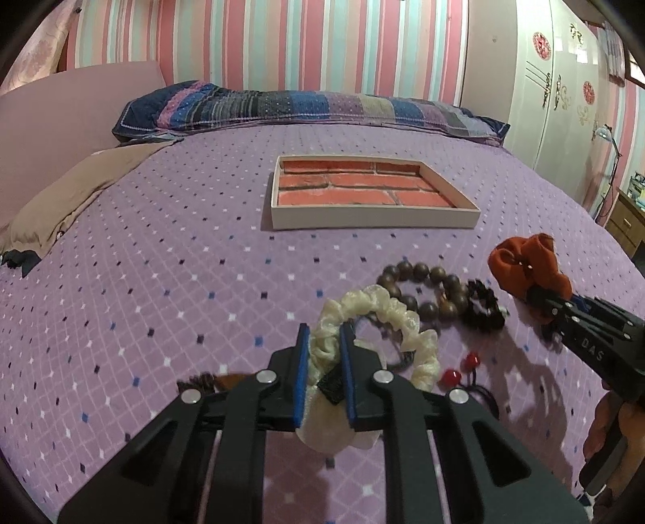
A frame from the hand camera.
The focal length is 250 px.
(1) Determine the distance from pixel (197, 331) to pixel (366, 99). (in inches)
Solution: ~48.5 in
(2) In this picture, how far from the camera is pixel (197, 331)? (in inches)
Solution: ~7.7 in
(3) What is the distance between the camera and pixel (366, 99)? (in inches)
Solution: ~39.7 in
(4) Camera-to-pixel (209, 132) range? (in inches)
Solution: ~35.3 in
(5) What's the range from the camera to pixel (340, 410)? (in inches)
Solution: ~3.9 in
